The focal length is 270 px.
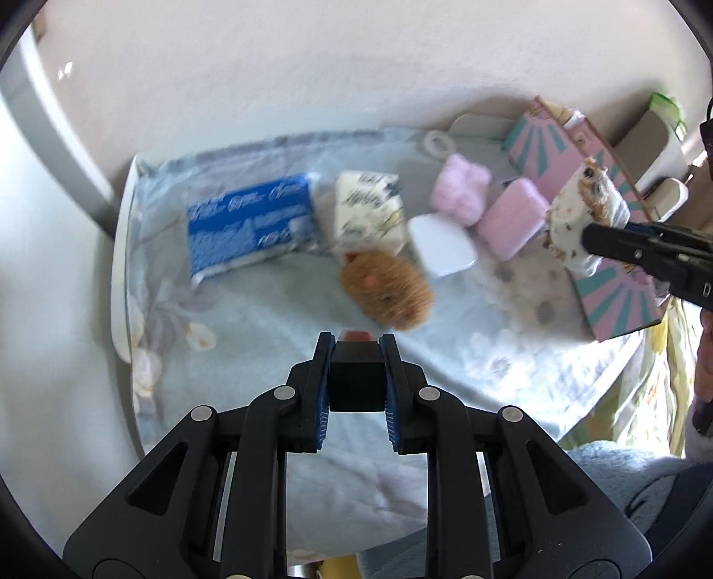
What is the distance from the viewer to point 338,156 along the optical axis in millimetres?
281

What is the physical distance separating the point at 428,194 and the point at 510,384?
0.707ft

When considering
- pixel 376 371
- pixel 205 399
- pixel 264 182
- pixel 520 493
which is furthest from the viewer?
pixel 264 182

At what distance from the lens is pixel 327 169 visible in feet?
0.894

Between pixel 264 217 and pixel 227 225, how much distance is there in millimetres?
35

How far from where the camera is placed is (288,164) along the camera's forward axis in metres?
0.266

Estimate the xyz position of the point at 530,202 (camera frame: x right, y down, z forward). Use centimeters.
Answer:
(17.1, -9.0, 21.7)

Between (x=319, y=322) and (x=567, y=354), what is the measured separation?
27.6cm

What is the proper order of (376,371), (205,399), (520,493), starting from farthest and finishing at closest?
(205,399), (376,371), (520,493)

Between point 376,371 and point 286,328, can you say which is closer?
point 376,371

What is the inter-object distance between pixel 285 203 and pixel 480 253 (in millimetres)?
203

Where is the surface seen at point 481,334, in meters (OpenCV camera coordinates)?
(0.120, 0.038, 0.239)

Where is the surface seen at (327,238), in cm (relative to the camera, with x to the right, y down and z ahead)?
(-2.5, -5.3, 24.9)

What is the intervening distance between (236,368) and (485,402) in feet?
0.718

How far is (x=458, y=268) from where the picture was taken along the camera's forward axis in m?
0.254

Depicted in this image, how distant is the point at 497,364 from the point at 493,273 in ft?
0.311

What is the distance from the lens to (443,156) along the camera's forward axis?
0.305m

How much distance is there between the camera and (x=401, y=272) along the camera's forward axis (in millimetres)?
202

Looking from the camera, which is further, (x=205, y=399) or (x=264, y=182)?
(x=264, y=182)

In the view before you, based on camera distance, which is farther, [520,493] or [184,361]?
[184,361]

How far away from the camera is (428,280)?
0.248m

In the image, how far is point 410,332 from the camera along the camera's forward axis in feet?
0.758

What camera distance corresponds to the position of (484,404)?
216 millimetres
